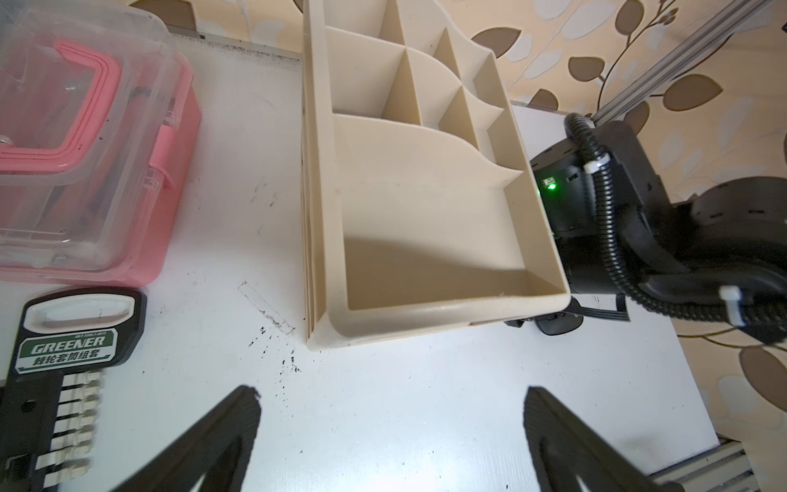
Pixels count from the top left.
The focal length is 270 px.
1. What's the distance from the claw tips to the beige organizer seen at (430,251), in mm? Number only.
102
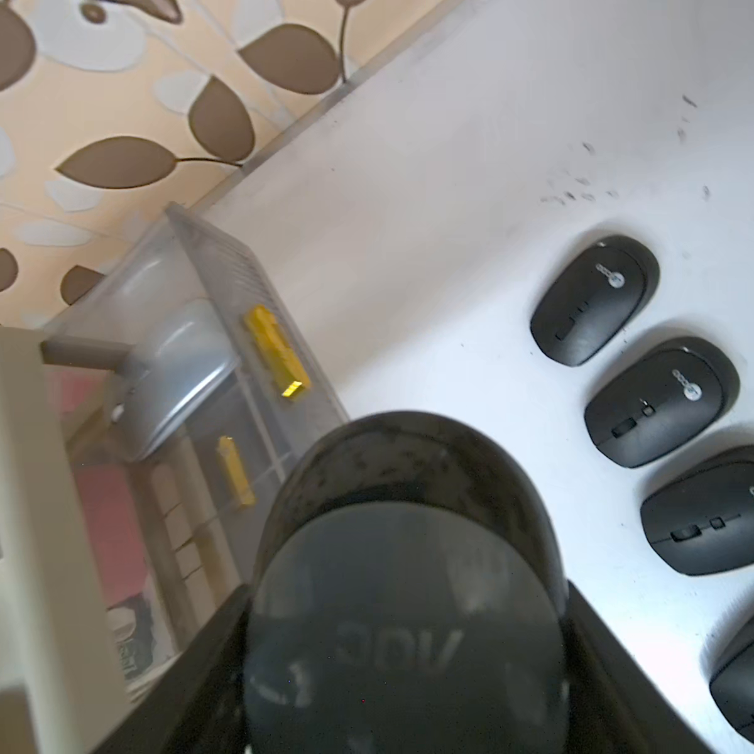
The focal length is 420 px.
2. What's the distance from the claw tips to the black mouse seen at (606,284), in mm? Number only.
275
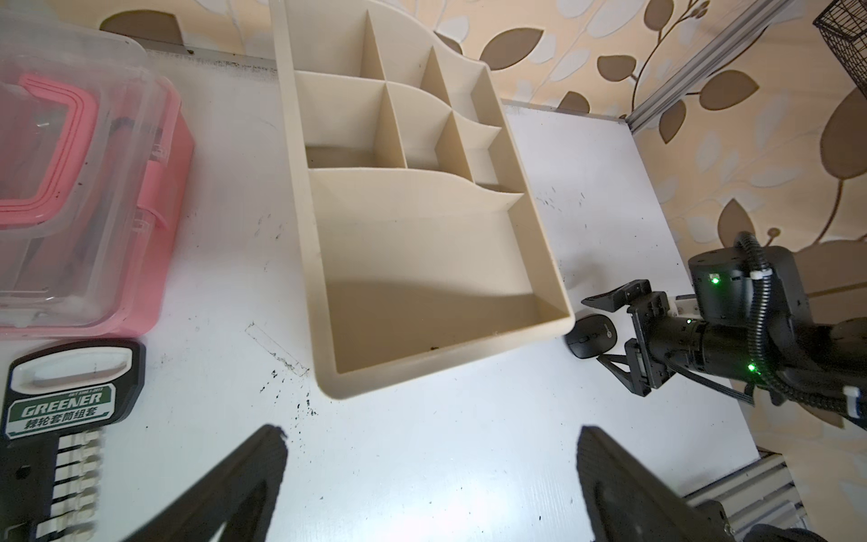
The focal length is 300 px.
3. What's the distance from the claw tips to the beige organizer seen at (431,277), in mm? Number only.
107
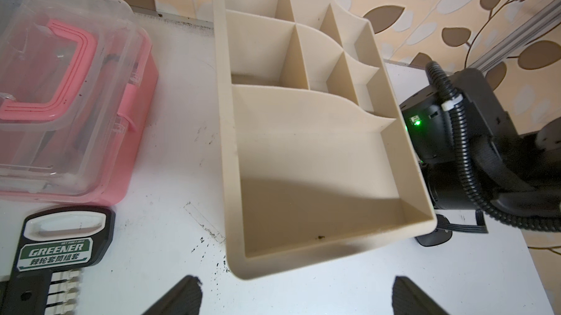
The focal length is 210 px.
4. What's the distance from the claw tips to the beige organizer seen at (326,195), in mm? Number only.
87
